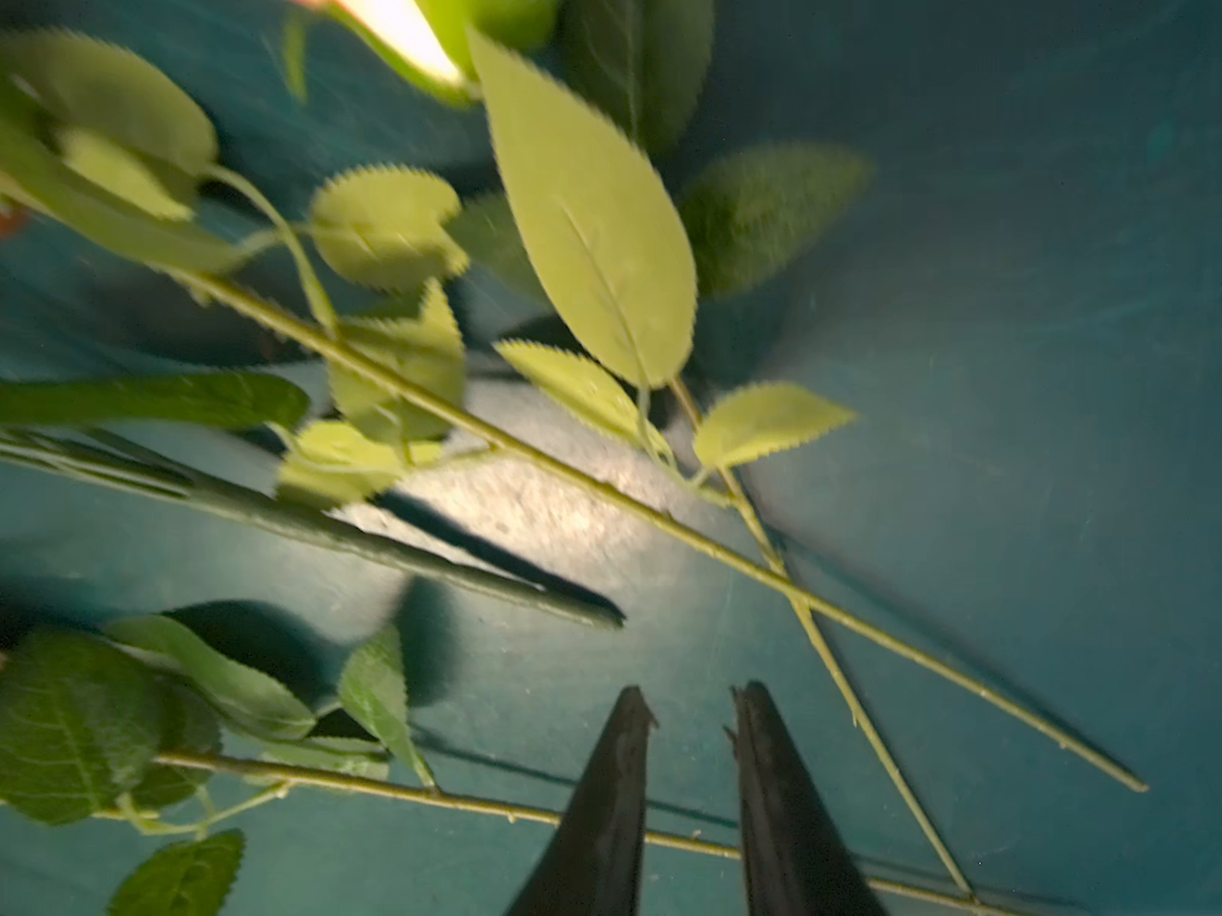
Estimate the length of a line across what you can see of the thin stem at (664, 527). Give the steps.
Real size: about 38.3 cm
Opposite edges: (184, 271), (1144, 783)
Size in pixels = sqrt((1144 - 184)^2 + (783 - 271)^2) = 1088 px
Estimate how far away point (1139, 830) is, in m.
0.243
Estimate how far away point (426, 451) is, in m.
0.144
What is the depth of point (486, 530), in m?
0.163
